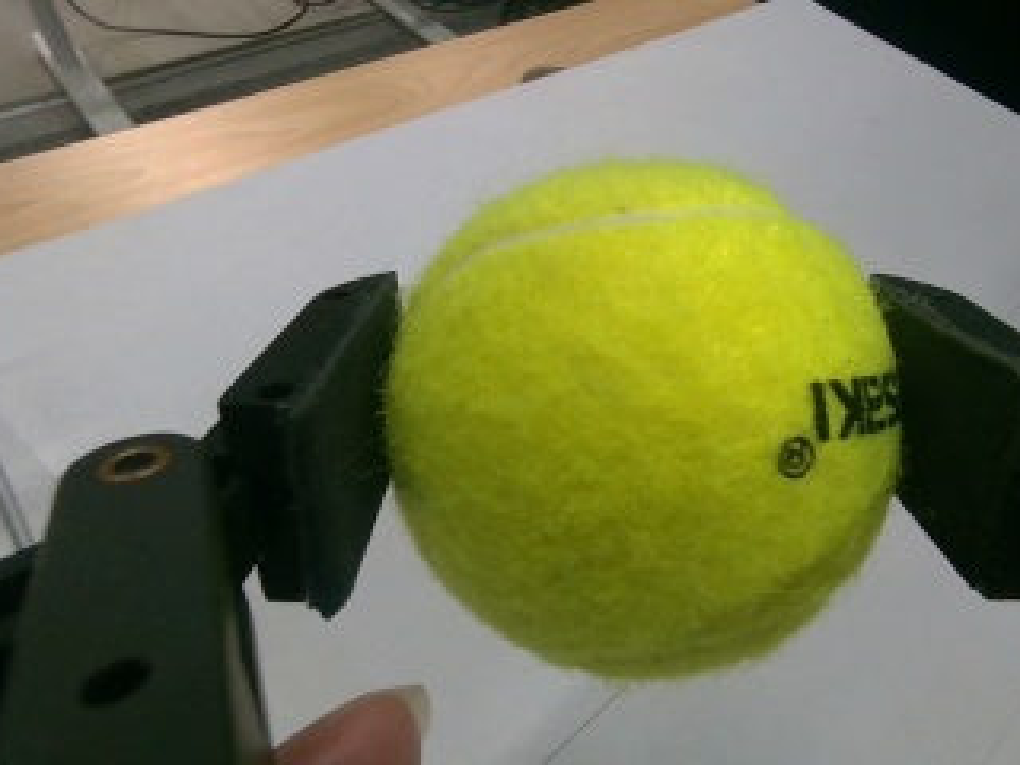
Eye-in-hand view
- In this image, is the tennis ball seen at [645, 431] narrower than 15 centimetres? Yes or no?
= yes
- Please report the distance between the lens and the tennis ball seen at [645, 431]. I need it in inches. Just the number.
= 2.9
